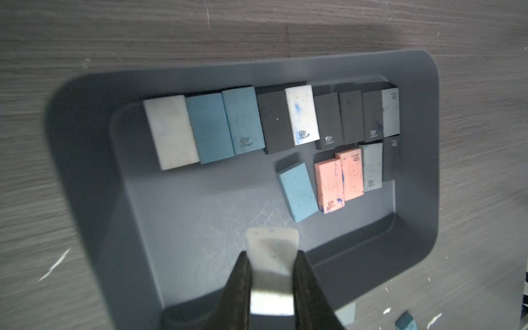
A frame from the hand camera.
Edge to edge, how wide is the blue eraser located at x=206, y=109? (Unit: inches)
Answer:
1.0 inches
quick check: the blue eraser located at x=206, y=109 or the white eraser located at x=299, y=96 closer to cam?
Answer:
the blue eraser
